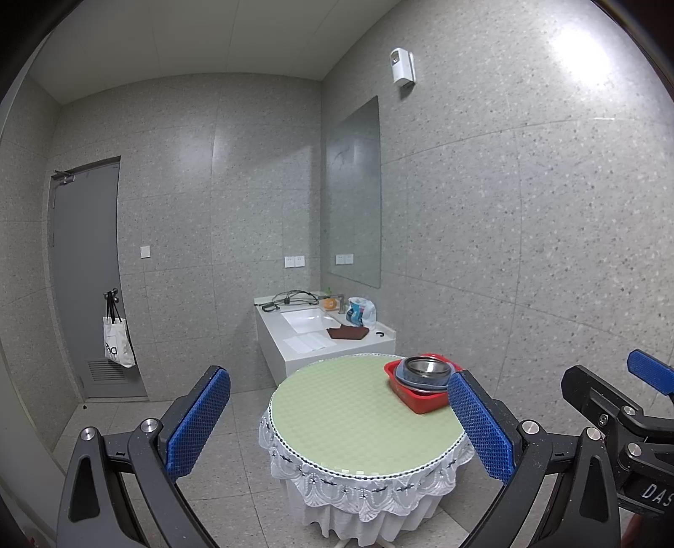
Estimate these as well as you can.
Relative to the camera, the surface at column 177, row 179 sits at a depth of 1.74 m.
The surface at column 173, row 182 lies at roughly 1.73 m from the camera.
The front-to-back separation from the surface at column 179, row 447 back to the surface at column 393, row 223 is 1.24 m.
